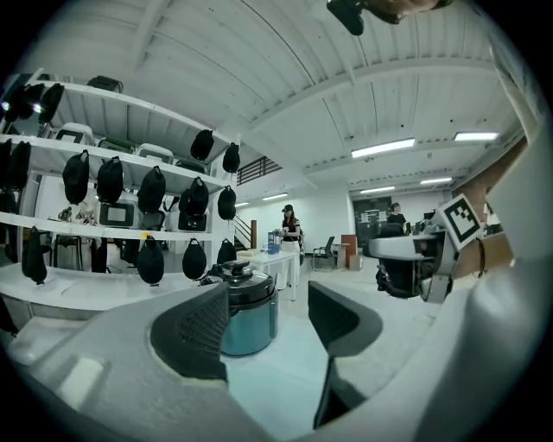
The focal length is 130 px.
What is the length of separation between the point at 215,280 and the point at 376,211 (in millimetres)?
6655

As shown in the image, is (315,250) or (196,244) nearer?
(196,244)

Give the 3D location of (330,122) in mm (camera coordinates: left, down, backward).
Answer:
(-1009, -1698, -1847)

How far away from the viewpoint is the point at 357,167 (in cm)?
332.8

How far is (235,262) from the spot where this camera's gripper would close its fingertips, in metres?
0.334

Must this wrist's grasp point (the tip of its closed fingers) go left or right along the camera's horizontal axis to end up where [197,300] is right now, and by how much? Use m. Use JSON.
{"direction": "left", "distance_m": 0.047}

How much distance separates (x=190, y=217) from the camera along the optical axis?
2.445 ft

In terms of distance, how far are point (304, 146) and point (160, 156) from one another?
8.747ft

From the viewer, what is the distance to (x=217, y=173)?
1.376 meters

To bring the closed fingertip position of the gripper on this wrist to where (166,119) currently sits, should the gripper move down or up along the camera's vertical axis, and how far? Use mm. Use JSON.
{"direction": "up", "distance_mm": 803}

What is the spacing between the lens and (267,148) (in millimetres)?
2397

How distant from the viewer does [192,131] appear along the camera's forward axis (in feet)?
2.795

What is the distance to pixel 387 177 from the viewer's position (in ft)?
12.013

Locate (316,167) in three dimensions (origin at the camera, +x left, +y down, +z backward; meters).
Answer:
(-1.213, -1.447, -3.331)

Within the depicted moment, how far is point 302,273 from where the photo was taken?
3308 mm

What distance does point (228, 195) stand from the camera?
92.9 centimetres

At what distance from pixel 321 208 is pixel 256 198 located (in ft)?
9.541

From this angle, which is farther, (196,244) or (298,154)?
(298,154)

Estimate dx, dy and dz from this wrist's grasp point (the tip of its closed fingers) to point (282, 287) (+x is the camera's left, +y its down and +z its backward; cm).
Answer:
(-18.7, 117.6, -211.3)

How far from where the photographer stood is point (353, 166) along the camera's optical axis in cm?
325.0

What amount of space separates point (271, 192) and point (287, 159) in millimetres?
2470

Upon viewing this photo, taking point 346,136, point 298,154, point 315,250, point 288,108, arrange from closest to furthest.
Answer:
point 288,108
point 346,136
point 298,154
point 315,250

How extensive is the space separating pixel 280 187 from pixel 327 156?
2.454 m

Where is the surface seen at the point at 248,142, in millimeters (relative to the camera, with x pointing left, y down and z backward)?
(419, -1375, -2088)

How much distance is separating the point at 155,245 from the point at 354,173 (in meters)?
4.847

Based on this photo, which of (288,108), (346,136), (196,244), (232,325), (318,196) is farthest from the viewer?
(318,196)

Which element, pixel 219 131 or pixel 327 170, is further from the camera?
pixel 327 170
